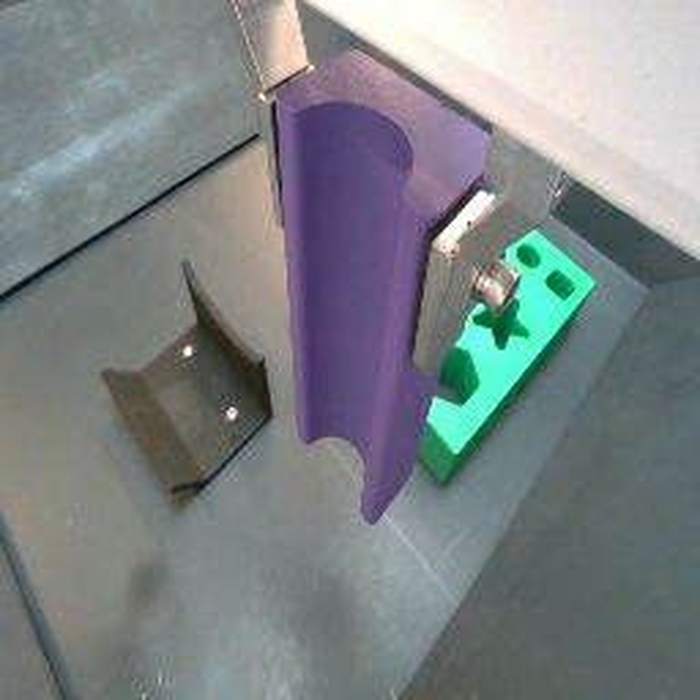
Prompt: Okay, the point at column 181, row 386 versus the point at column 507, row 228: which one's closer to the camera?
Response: point at column 507, row 228

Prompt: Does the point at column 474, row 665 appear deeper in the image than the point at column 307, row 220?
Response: yes

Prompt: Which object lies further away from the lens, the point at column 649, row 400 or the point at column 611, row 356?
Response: point at column 611, row 356

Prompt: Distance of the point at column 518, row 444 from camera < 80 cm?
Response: yes

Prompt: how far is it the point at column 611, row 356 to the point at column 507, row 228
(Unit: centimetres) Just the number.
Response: 44.3

